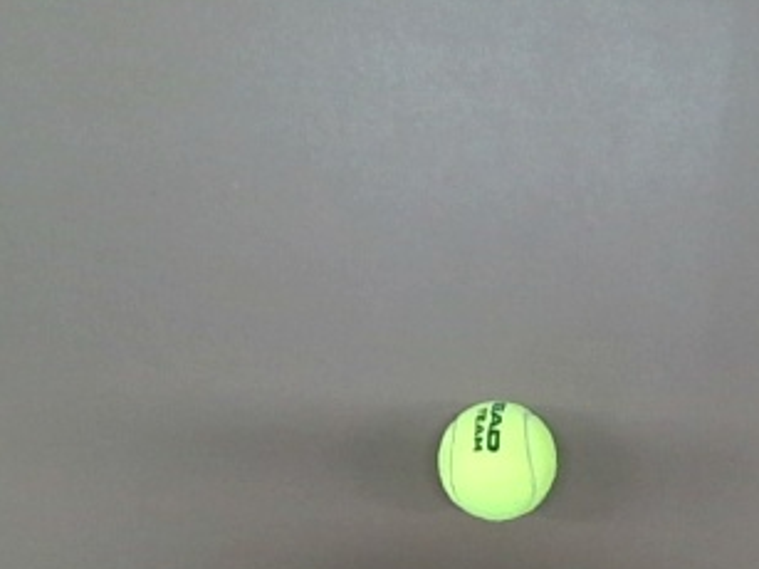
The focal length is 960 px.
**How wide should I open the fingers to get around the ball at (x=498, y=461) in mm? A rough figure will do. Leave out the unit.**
65

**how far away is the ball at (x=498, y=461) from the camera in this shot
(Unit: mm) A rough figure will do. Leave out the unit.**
497

